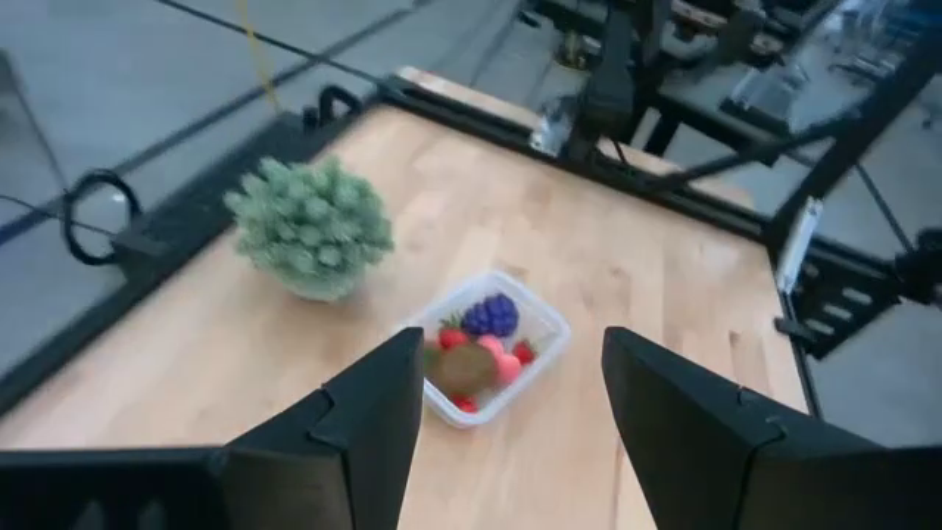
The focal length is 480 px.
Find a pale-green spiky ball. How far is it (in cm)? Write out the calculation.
Location: (312, 221)
Edge pixels: (259, 172), (361, 274)
Apparent span = sqrt((361 - 259)^2 + (274 - 172)^2) = 144 px
True span ≈ 14.0 cm
Depth = focal length * true span / apparent span = 480 * 14.0 / 144 = 46.7 cm
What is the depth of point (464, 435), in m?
0.450
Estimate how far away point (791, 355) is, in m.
0.639
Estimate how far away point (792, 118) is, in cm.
104.4
